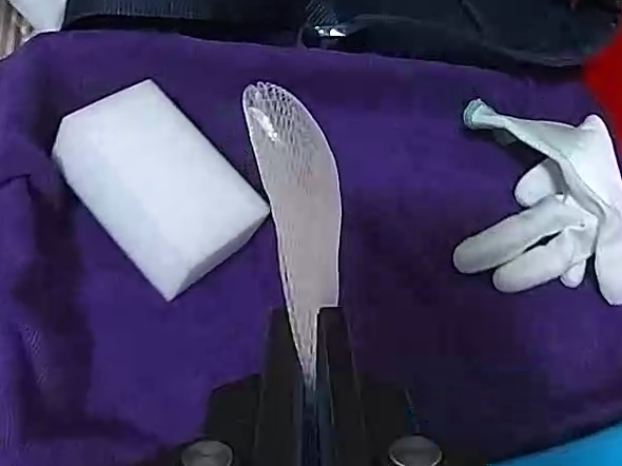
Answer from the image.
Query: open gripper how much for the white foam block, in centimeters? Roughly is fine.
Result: 6 cm
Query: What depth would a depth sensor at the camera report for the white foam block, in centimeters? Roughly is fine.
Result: 25 cm
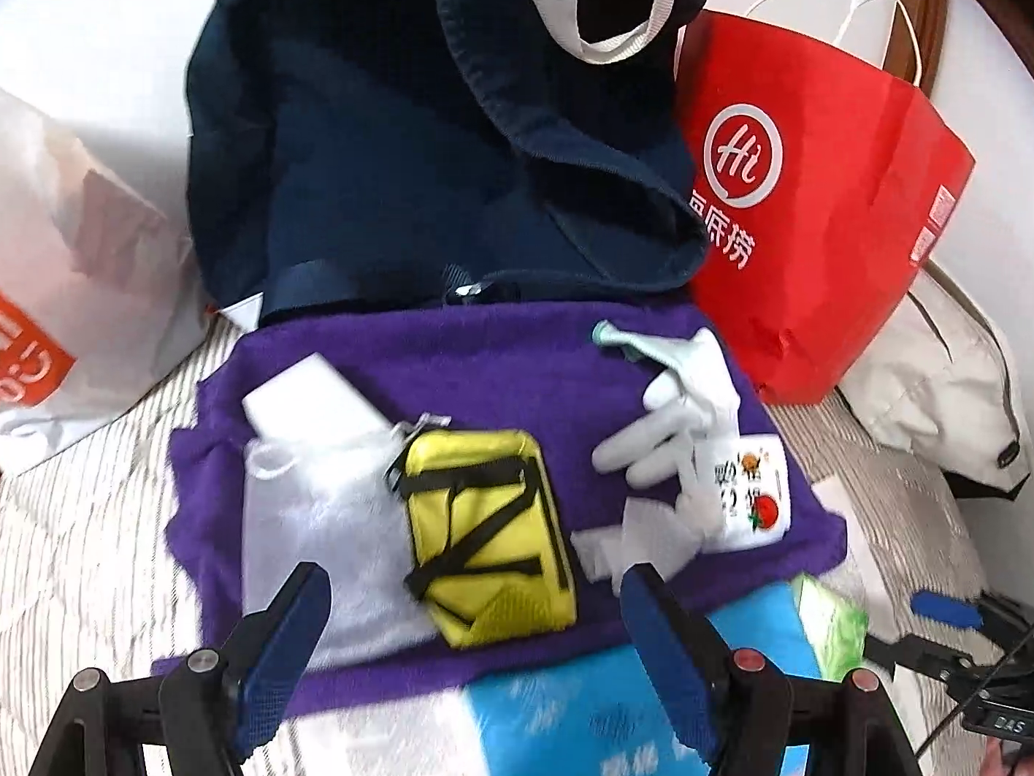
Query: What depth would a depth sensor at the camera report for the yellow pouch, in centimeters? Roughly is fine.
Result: 19 cm
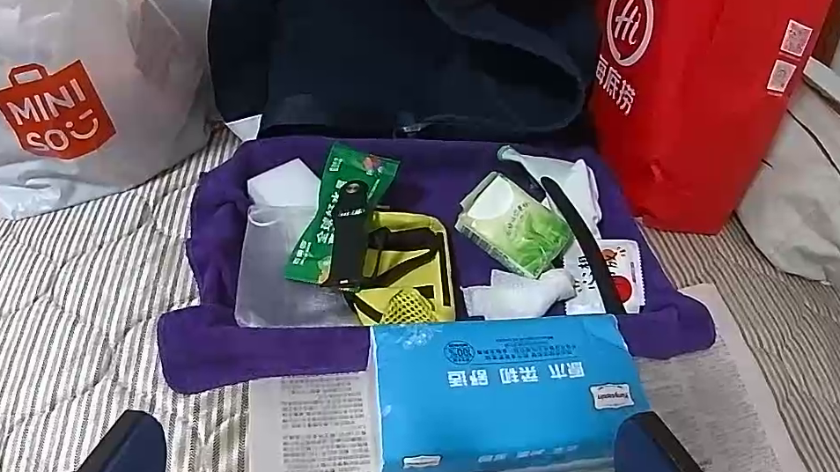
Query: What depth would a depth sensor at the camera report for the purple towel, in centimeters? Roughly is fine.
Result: 32 cm
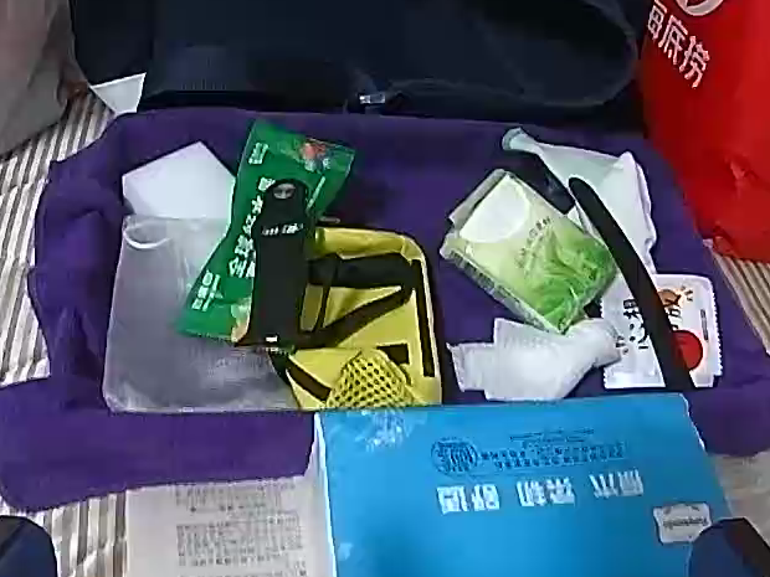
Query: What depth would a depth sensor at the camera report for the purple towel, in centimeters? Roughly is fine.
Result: 28 cm
